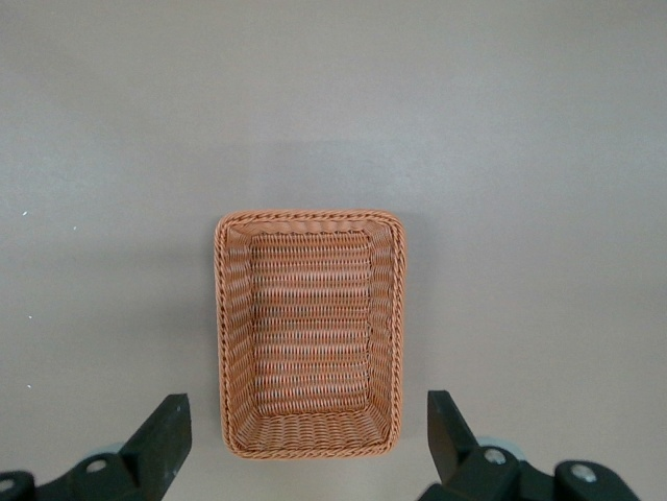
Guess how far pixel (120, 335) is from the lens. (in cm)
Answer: 58
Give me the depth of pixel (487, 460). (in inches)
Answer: 4
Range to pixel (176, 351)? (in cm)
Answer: 59
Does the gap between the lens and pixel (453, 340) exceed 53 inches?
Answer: nope
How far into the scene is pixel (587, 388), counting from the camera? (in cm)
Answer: 62
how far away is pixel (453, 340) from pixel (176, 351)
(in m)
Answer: 0.41
